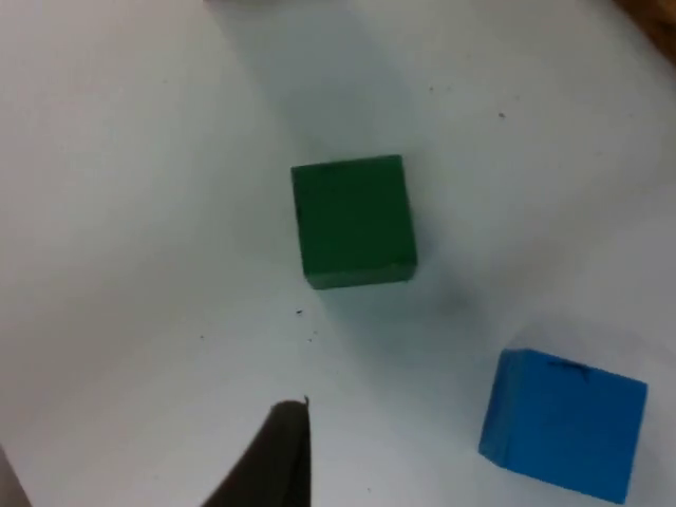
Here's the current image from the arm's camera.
To grasp the blue cube at x=562, y=425, what opening width is needed? No need to be exact. Write numbers in words.
Six centimetres

What is the direct line distance between the green cube at x=352, y=221 and the blue cube at x=562, y=425? No need to be exact. Write numbers in words.
Twelve centimetres

